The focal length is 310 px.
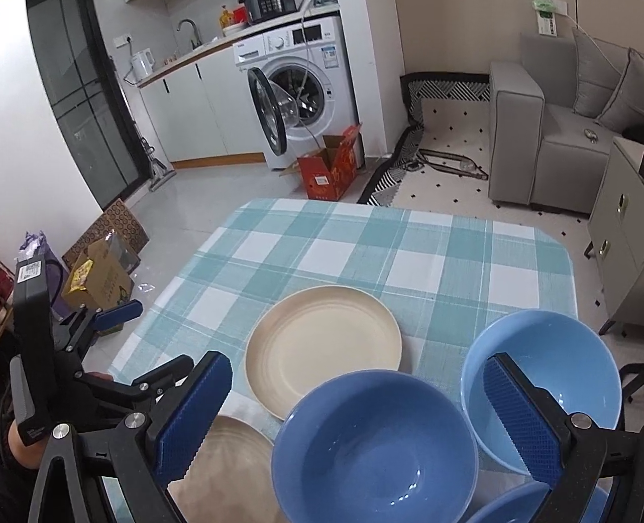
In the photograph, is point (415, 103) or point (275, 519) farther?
point (415, 103)

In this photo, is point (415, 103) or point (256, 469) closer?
point (256, 469)

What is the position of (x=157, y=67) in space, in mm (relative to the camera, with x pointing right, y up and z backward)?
(-1441, 1629, -1946)

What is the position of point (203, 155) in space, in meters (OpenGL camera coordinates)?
(-0.945, 0.826, -2.205)

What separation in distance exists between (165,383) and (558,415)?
23.6 centimetres

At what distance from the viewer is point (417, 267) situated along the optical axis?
1.488ft

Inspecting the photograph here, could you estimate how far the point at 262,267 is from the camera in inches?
21.14

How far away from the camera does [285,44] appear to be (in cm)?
121.7

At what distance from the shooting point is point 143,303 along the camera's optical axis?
4.217ft

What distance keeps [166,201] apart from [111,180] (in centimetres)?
59.3

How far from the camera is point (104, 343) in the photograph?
45.93 inches

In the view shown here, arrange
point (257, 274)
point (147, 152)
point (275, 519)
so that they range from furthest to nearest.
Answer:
point (147, 152), point (257, 274), point (275, 519)

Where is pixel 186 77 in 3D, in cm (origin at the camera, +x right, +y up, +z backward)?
(-96.4, 125.2, -168.5)

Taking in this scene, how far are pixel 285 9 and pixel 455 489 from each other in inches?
73.47

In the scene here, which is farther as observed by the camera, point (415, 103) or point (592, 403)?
point (415, 103)

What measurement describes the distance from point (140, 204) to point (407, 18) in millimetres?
2328

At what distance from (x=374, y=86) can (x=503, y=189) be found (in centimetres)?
75.2

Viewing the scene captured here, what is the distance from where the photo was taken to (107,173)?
1.95 meters

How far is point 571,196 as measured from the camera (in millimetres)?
928

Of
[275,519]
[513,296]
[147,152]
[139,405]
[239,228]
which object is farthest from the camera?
[147,152]

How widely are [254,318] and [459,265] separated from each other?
0.32 m

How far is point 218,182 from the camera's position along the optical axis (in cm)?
201.2

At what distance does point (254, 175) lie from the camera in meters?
1.92
